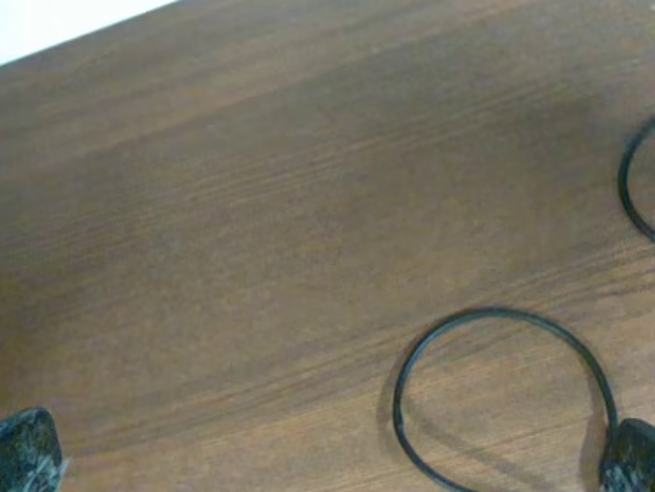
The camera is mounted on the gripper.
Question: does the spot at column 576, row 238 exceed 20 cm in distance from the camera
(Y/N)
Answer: Y

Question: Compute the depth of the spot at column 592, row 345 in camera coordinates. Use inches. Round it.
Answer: 15 in

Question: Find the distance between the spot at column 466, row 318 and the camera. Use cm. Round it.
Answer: 41 cm

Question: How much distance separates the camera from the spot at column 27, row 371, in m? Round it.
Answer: 0.47 m

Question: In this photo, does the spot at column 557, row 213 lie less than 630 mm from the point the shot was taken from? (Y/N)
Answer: Y

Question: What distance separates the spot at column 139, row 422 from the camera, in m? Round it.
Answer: 0.44 m

